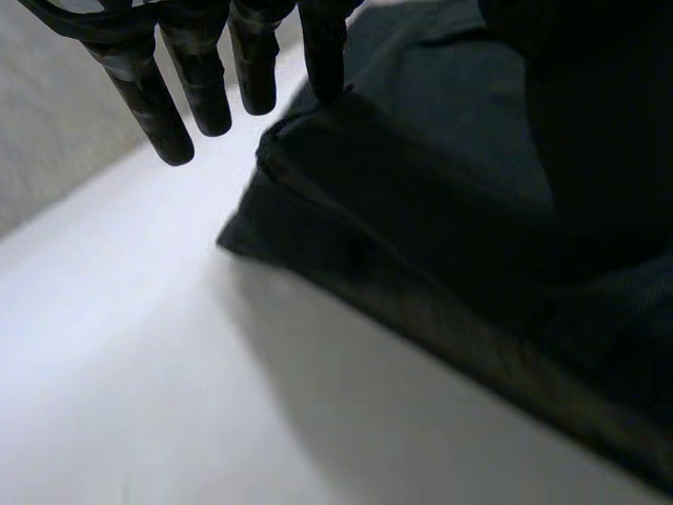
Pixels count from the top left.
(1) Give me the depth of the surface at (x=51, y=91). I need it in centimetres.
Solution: 50.2 centimetres
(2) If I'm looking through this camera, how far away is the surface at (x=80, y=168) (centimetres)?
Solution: 54.7 centimetres
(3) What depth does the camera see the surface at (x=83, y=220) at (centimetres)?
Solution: 40.9 centimetres
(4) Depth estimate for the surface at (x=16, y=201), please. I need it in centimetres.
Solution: 52.2 centimetres
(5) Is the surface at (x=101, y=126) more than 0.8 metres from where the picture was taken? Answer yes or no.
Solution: no
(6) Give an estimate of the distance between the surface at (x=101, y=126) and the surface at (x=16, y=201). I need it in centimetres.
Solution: 14.2 centimetres
